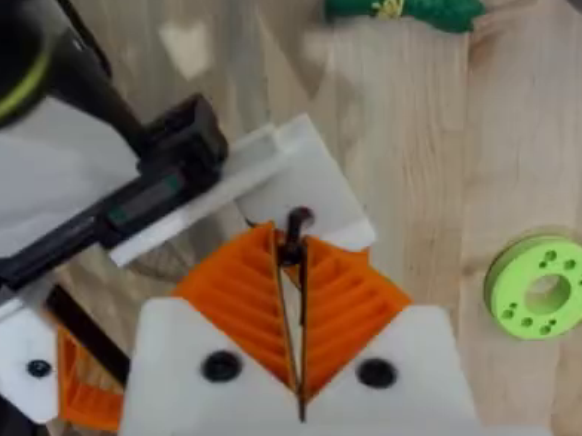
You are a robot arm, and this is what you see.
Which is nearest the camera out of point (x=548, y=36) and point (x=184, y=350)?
Point (x=184, y=350)
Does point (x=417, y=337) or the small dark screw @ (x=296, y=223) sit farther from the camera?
The small dark screw @ (x=296, y=223)
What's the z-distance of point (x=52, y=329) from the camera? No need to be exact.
0.22 m
